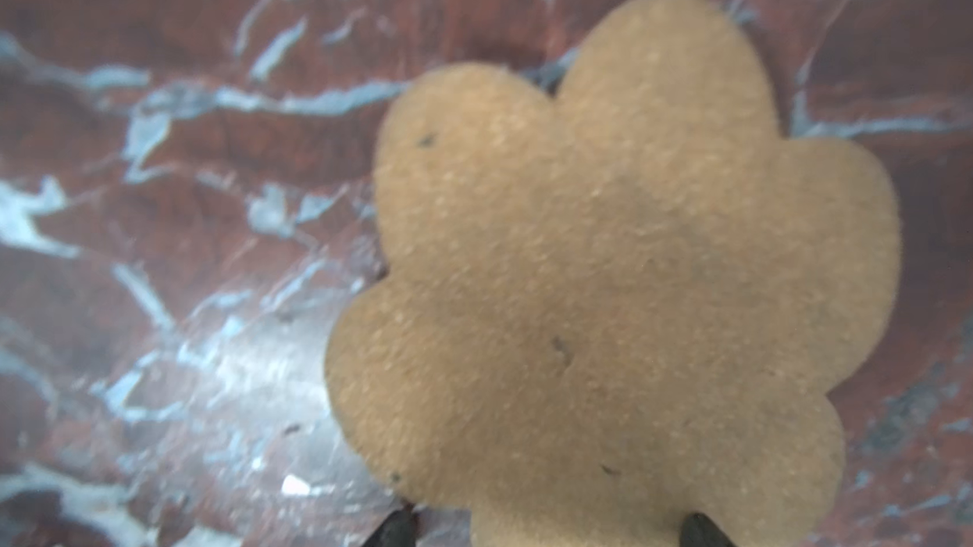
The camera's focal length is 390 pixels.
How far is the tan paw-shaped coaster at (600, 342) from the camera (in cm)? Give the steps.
True size ~ 12.5 cm
Opposite edges: (336, 411), (895, 205)
Size in pixels = sqrt((895 - 336)**2 + (411 - 205)**2) = 596 px
Depth = focal length * true size / size in pixels = 390 * 12.5 / 596 = 8.2 cm
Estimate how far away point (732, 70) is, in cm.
7.1
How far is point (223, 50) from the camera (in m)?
0.067
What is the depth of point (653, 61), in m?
0.070
